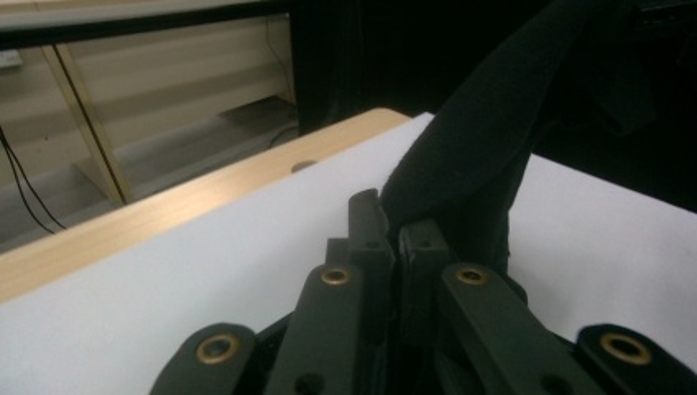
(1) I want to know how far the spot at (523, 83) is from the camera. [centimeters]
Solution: 10.8 centimetres
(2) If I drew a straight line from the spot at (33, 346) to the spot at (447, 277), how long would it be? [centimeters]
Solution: 33.8 centimetres
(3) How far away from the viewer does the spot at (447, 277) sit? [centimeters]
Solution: 7.2 centimetres
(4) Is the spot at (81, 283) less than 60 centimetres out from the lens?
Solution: yes
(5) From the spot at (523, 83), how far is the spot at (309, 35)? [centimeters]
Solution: 141.5 centimetres
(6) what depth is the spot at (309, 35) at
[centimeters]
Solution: 137.7 centimetres
